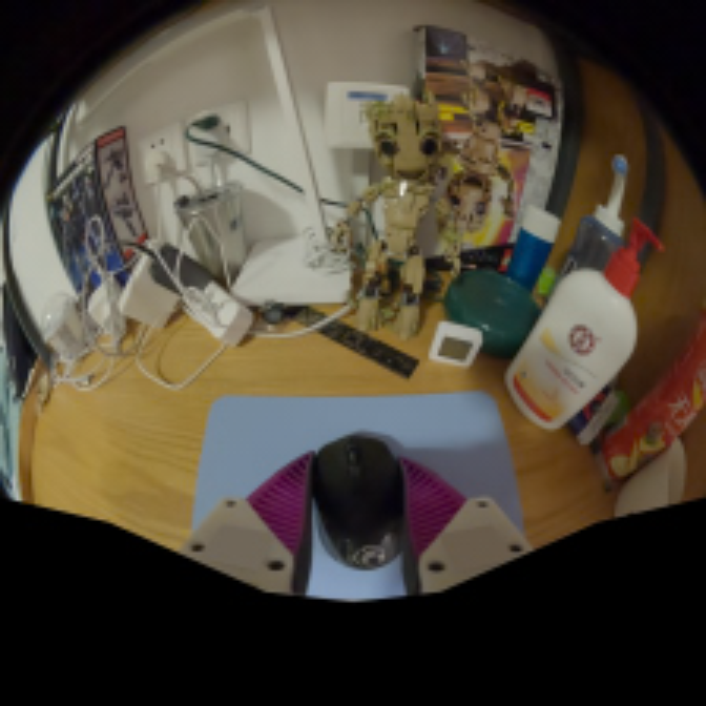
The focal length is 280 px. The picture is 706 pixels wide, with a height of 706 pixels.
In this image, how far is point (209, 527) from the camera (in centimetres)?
8.5

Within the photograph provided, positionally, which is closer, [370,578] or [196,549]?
[196,549]

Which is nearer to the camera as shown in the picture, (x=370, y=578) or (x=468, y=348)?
(x=370, y=578)

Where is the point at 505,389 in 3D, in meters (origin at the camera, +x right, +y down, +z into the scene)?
(0.151, 0.037, 0.243)

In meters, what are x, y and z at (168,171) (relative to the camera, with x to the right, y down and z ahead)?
(-0.266, -0.259, 0.257)

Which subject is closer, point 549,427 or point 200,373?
point 549,427

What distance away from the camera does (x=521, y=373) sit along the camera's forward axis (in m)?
0.213

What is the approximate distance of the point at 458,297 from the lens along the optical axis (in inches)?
10.70

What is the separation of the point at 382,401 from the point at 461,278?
0.564 feet

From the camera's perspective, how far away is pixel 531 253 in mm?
270

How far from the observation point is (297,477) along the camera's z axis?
0.145 meters

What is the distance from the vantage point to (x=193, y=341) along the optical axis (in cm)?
28.1

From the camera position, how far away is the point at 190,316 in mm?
309

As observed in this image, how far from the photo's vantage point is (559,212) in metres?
0.281

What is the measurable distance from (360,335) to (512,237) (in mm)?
257

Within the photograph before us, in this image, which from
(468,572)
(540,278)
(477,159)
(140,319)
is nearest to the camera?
(468,572)

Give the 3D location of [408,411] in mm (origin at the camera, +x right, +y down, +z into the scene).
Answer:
(47, 51, 230)

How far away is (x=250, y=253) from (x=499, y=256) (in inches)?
14.01

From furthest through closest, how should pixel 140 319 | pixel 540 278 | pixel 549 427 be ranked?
pixel 540 278, pixel 140 319, pixel 549 427

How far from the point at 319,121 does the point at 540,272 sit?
0.339 metres

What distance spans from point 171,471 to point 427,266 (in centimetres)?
38.1

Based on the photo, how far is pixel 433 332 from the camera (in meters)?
0.291

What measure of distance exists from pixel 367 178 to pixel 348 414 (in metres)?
0.293
